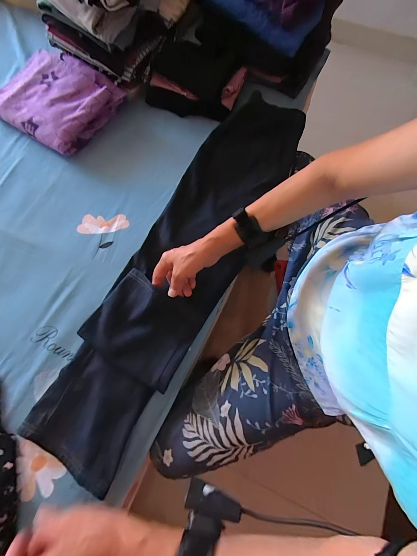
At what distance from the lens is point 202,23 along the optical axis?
1.750 ft

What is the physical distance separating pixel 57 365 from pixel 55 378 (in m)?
0.022

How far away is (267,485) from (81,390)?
0.791 m

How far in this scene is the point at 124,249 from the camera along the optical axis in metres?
0.545

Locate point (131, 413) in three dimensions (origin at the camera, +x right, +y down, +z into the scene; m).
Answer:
(-0.131, 0.228, 0.470)

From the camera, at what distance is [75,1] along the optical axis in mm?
445

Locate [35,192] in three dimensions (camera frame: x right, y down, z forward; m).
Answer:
(-0.404, -0.210, 0.578)

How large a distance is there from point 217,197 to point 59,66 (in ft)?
1.806

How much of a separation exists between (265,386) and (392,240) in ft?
1.055

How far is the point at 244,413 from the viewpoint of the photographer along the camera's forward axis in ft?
1.492

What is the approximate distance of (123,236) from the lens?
1.827 feet

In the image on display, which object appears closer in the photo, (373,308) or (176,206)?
(373,308)

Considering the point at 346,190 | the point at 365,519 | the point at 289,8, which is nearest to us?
the point at 346,190

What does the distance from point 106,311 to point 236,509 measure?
1.180ft

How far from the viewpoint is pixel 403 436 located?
0.209 metres

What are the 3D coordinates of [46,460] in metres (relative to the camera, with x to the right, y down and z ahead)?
(-0.263, 0.292, 0.464)

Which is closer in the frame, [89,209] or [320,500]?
[89,209]

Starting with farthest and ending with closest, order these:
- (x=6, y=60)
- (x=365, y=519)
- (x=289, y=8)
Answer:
(x=365, y=519)
(x=6, y=60)
(x=289, y=8)

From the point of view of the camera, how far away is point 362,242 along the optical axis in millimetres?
372

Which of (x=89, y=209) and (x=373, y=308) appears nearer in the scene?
(x=373, y=308)

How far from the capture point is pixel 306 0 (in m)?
0.451

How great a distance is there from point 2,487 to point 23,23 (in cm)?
118.8

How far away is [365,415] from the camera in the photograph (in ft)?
0.827
